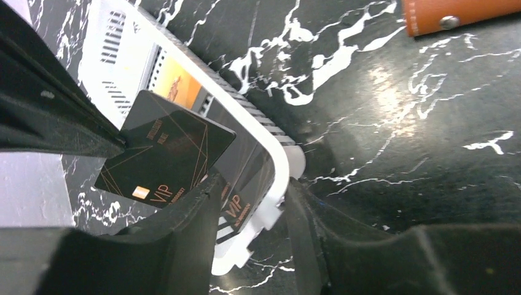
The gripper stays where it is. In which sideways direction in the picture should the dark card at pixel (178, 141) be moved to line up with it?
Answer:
right
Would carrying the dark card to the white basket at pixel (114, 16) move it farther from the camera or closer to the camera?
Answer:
farther
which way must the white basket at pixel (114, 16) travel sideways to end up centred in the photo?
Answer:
right
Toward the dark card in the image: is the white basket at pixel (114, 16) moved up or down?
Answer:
down
